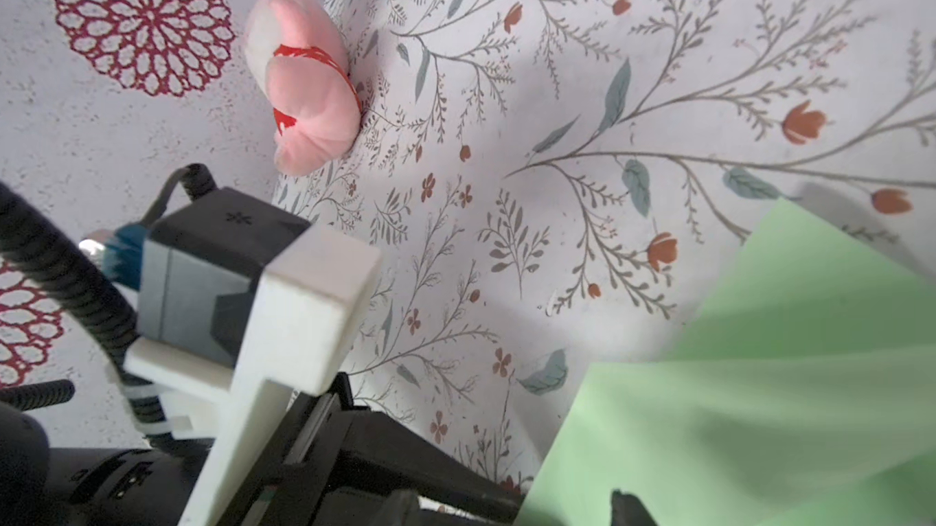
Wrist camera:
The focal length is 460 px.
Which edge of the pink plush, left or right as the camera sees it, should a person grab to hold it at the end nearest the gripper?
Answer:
right
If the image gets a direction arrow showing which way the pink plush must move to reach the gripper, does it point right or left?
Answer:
right
